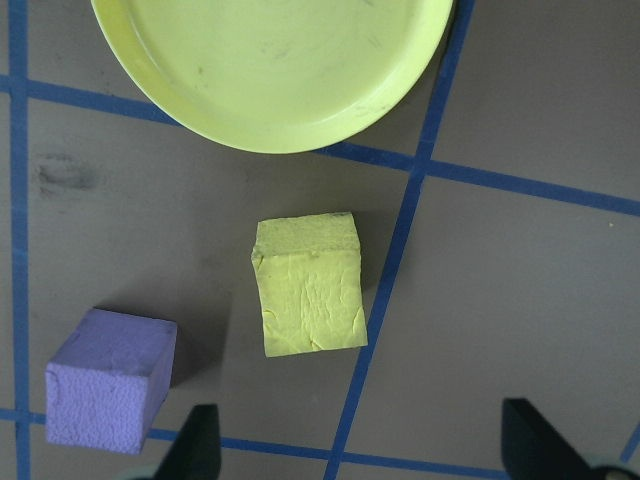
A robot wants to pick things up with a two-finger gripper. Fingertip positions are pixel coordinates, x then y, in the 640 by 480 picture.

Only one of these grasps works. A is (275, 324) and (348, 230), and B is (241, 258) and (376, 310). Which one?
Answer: B

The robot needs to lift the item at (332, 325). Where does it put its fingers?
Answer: [[246, 286], [374, 272]]

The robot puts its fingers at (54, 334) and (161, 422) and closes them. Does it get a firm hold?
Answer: Yes

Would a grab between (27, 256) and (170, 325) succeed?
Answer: No

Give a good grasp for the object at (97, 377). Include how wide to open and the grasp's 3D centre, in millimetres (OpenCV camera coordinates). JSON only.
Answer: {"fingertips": [[55, 331], [160, 423]], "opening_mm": 90, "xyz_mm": [-135, 89, 292]}

